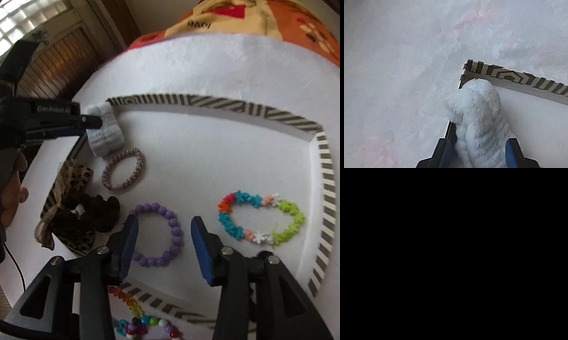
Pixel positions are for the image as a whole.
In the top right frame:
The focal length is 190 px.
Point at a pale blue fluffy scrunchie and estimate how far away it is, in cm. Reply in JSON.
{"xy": [483, 128], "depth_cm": 13.1}
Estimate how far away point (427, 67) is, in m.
0.200
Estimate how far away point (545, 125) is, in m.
0.192
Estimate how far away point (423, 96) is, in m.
0.188
